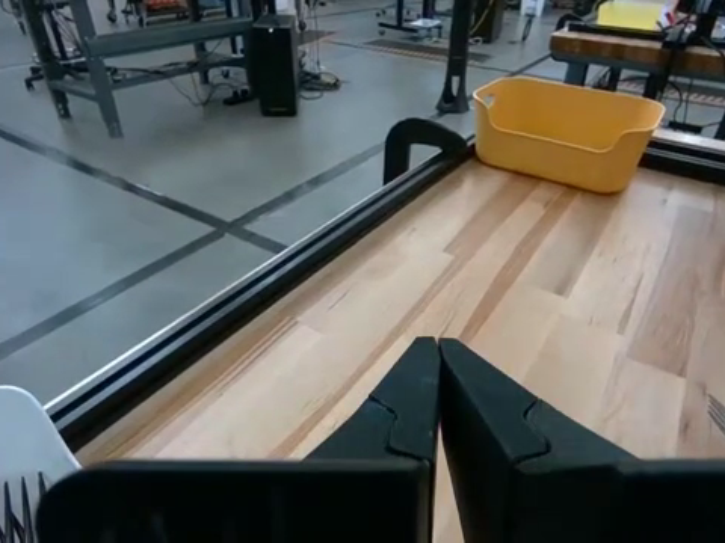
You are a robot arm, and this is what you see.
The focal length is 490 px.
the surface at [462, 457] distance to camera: 3 in
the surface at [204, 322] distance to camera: 13 in
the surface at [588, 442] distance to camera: 2 in
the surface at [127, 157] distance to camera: 115 in
